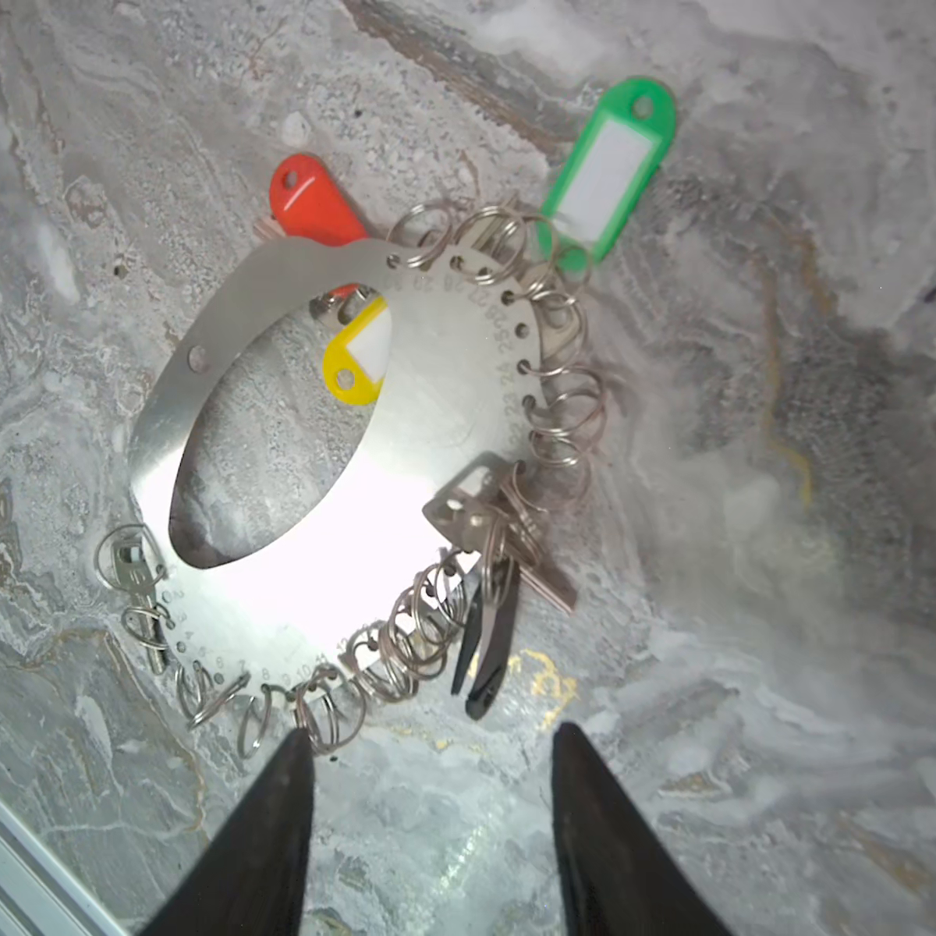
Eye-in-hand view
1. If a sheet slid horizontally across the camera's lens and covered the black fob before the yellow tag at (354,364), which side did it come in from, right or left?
right
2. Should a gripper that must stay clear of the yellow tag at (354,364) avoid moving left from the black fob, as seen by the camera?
yes
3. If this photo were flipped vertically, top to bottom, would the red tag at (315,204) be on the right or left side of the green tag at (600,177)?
left
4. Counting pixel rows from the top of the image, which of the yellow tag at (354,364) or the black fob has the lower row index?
the yellow tag
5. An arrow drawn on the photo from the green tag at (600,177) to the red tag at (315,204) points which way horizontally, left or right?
left
